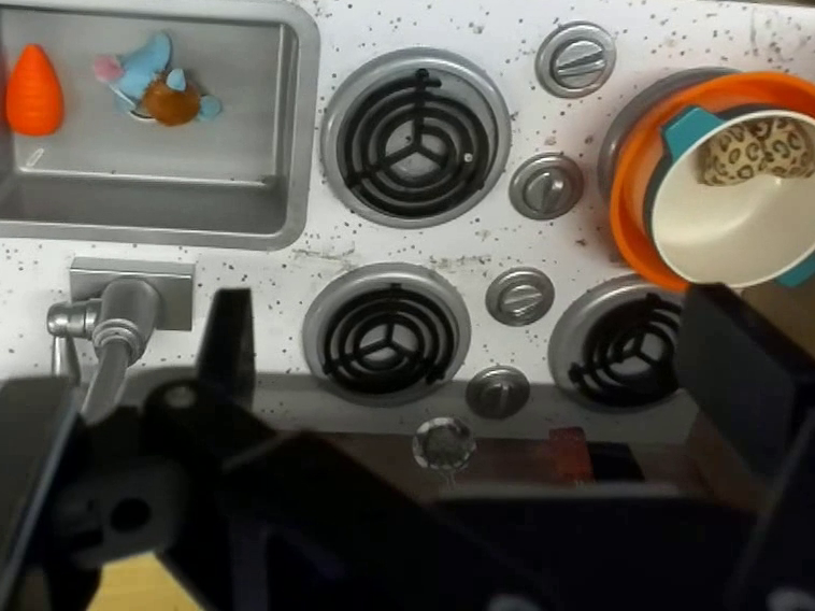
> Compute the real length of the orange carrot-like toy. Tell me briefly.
About 74 millimeters, I think.
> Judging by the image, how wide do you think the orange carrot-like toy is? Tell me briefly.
Roughly 43 millimeters.
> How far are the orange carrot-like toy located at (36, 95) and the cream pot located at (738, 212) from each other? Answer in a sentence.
That's roughly 535 millimeters.
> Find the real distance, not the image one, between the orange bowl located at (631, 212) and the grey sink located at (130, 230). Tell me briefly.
approx 366 millimeters
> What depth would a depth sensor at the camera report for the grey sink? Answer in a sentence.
I'd say 610 millimeters.
